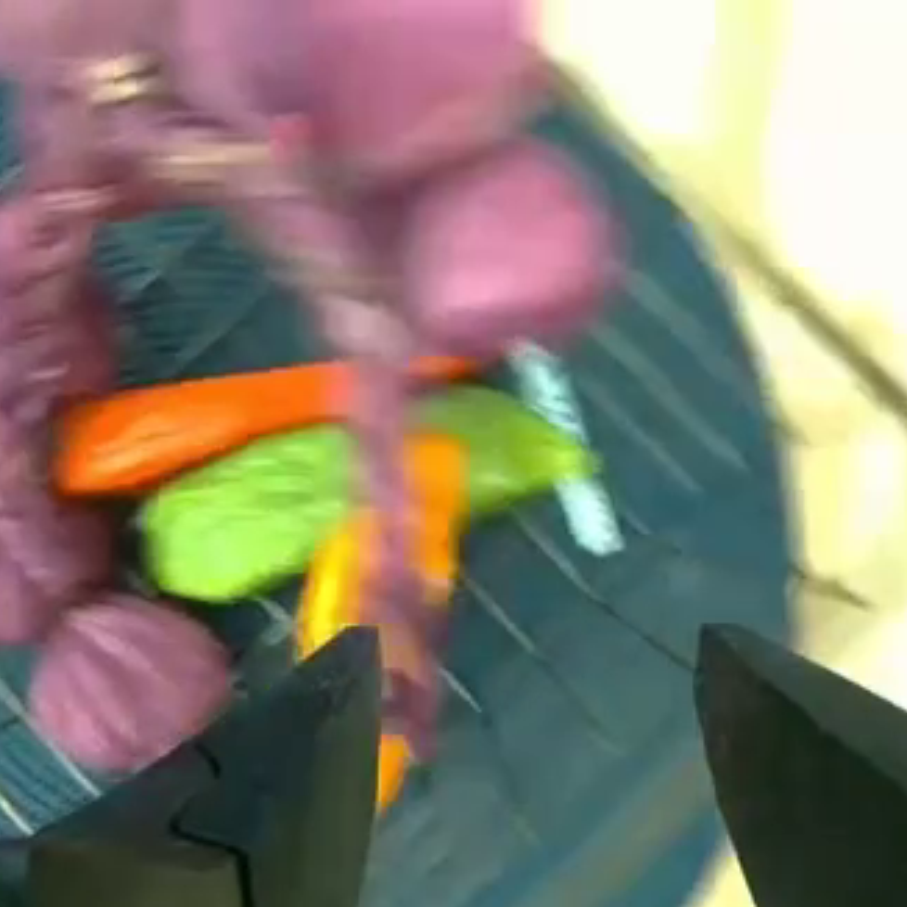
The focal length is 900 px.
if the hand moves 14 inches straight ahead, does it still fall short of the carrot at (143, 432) No.
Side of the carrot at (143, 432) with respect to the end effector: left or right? Should be left.
